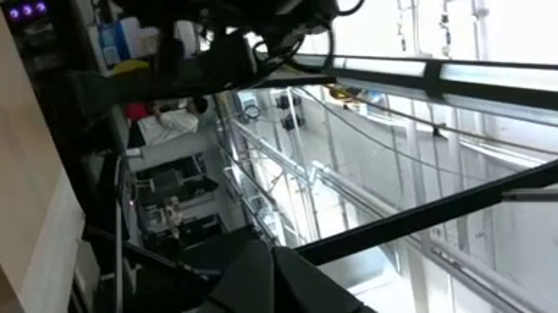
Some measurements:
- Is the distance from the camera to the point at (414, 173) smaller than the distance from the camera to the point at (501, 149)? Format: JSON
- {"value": false}
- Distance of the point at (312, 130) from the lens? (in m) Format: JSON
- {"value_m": 4.24}
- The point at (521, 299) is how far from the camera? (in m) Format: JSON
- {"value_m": 2.86}
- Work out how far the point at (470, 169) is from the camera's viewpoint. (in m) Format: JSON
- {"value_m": 3.01}
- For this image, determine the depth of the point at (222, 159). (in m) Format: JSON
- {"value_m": 4.23}
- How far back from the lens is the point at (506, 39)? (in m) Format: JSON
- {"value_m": 2.50}
